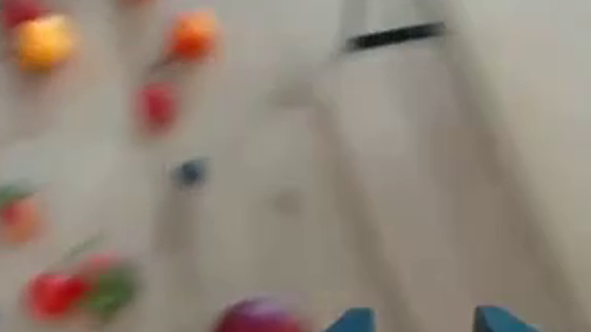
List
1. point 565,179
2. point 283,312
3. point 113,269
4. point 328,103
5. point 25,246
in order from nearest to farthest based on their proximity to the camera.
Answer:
point 565,179 < point 283,312 < point 113,269 < point 25,246 < point 328,103

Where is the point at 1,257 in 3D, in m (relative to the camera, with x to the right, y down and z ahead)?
(-0.170, 0.054, 0.406)

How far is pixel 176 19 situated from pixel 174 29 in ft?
0.067

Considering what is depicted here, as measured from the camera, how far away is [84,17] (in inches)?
19.55

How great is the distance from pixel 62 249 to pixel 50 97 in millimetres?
110

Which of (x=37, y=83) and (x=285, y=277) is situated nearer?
(x=285, y=277)

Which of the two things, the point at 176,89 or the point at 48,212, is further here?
the point at 176,89

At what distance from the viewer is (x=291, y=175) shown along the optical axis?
430mm

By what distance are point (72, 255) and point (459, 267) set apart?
0.229 m

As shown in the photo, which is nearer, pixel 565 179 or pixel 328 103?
pixel 565 179

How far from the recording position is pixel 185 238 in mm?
409

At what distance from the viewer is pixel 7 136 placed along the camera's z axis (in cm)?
44.8

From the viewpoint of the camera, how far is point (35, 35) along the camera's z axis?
460mm

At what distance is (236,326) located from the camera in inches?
13.60

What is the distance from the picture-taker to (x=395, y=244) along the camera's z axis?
15.92 inches

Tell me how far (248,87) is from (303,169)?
73 millimetres

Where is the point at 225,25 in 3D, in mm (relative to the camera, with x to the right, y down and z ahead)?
(-47, -97, 492)

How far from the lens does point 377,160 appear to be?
1.426ft

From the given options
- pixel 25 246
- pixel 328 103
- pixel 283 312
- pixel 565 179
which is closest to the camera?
pixel 565 179

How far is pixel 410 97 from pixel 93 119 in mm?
209

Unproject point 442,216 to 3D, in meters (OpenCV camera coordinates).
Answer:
(0.093, 0.032, 0.414)

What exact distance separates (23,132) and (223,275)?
0.163 metres

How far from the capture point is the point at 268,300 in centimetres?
38.8
